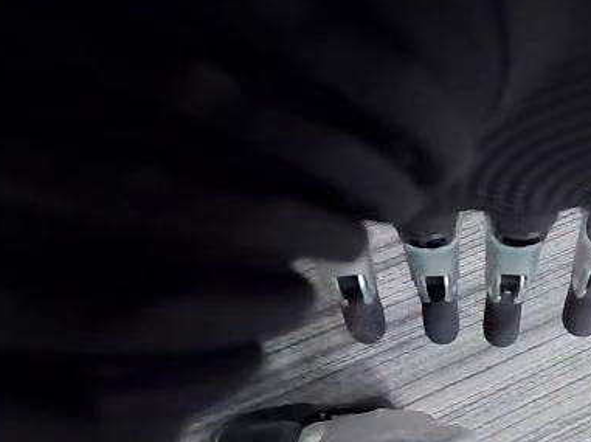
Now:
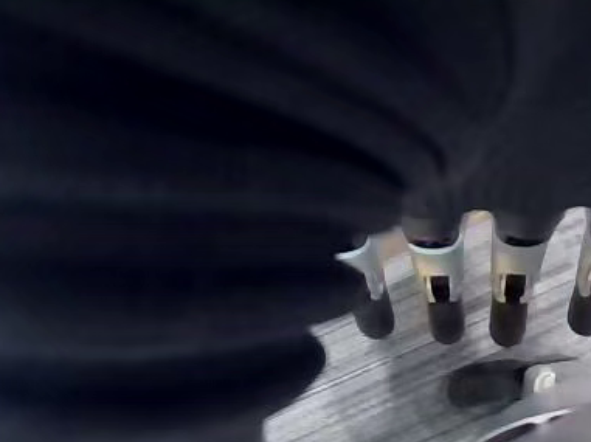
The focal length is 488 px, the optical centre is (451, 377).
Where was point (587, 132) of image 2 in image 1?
on the gripper
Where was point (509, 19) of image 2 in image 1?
on the gripper
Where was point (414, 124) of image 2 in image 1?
on the gripper
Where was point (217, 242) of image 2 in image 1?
on the gripper
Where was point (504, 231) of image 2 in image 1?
on the gripper
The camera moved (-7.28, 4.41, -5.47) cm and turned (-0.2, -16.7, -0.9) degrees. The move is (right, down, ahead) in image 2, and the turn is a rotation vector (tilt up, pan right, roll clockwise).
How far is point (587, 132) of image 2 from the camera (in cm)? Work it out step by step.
In image 1: it moves with the camera, so can't triangulate
Estimated depth ≈ 7.6 cm
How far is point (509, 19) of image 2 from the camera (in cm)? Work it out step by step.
In image 1: it moves with the camera, so can't triangulate
Estimated depth ≈ 5.2 cm
